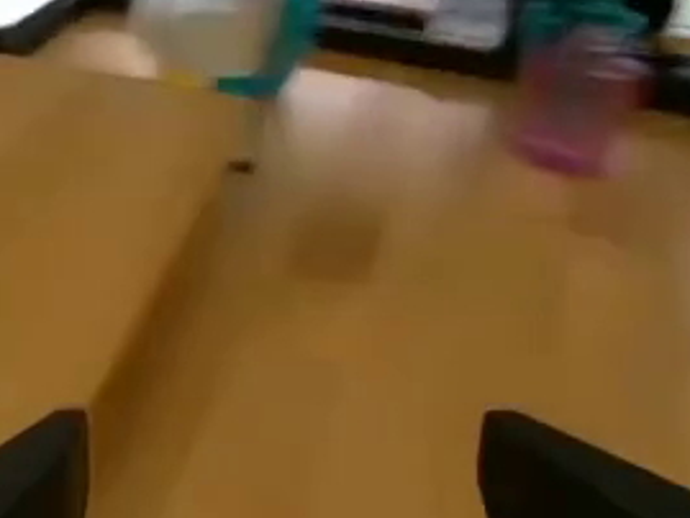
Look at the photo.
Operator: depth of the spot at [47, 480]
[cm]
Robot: 8.1
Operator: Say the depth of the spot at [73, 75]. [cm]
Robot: 47.1
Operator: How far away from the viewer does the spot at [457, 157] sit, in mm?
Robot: 551
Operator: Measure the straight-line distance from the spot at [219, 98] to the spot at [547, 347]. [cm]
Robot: 22.0
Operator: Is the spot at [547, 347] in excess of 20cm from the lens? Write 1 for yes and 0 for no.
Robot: 1
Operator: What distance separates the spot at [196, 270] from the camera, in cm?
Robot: 41.2
